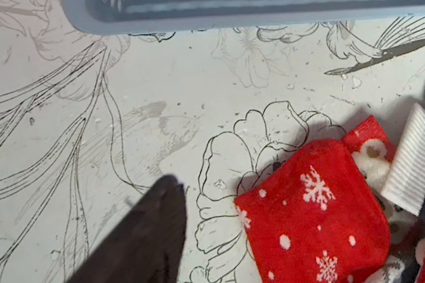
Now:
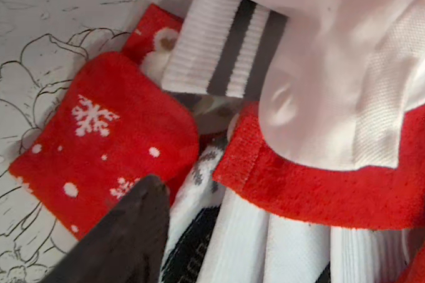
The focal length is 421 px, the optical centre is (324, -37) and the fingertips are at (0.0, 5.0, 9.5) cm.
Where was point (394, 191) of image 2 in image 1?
out of view
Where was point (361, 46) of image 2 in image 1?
out of view
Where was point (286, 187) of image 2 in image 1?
out of view
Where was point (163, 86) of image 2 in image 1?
[382, 192]
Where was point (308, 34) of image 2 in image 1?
out of view
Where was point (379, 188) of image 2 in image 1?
out of view
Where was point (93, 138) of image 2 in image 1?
[314, 208]
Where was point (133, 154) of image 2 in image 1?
[338, 235]
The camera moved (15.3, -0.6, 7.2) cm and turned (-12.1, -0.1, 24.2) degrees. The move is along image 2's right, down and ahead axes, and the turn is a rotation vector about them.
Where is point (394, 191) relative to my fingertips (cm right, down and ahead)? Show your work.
Same point in image 1: out of view, so can't triangulate
Depth by eye ≈ 19.3 cm
Right of the camera ≈ 3.2 cm
Down from the camera ≈ 9.8 cm
Offset = (right, down, depth) - fingertips = (3.2, 9.8, 19.3) - (0.0, 5.0, 9.5) = (3.2, 4.8, 9.8) cm
Is that point where the fingertips would close? no
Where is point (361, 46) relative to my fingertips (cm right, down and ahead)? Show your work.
Same point in image 1: out of view, so can't triangulate
Depth by eye ≈ 17.3 cm
Right of the camera ≈ 1.5 cm
Down from the camera ≈ 3.2 cm
Offset = (right, down, depth) - fingertips = (1.5, 3.2, 17.3) - (0.0, 5.0, 9.5) = (1.5, -1.8, 7.8) cm
Is that point where the fingertips would close? no
